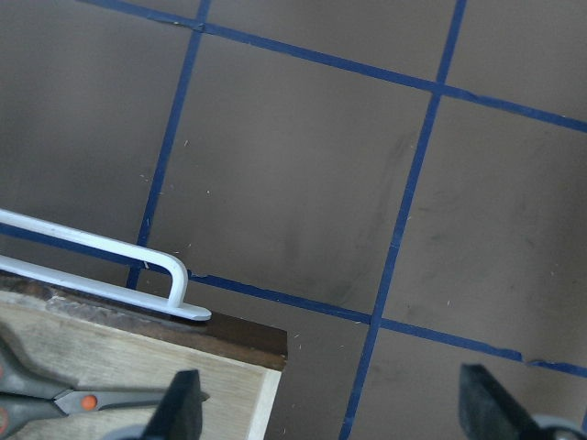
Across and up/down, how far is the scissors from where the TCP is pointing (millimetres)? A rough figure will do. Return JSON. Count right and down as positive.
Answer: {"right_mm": -197, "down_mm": 80}
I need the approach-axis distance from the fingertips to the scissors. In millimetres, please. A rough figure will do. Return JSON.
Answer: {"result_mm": 126}
